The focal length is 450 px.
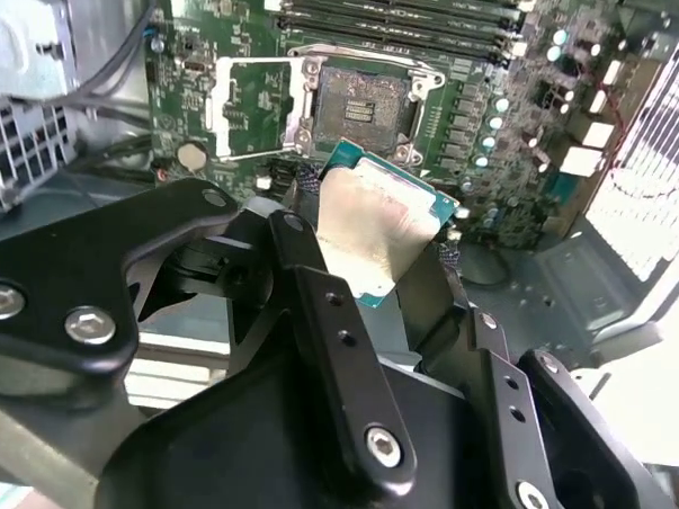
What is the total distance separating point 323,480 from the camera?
0.198 ft

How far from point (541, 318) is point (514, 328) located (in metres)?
0.020

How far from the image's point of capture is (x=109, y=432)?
0.195ft

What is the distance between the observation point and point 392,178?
0.459 feet

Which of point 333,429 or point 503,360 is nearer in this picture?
point 333,429

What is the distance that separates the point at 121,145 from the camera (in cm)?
33.0

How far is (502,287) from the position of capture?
0.320 meters

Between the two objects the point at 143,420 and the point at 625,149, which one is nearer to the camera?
the point at 143,420

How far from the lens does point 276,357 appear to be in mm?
76

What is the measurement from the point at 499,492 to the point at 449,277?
77mm

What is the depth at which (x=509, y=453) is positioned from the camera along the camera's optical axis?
2.86 inches

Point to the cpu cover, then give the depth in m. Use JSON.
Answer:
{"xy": [252, 104], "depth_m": 0.304}

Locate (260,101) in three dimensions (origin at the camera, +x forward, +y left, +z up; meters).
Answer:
(0.303, 0.053, 0.103)

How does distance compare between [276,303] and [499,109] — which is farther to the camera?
[499,109]

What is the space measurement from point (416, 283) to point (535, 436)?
0.243ft

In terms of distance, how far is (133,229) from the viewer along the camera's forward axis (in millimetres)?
82

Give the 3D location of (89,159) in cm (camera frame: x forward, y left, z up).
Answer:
(33.0, 18.7, 7.1)

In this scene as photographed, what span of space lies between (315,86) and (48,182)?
216 millimetres
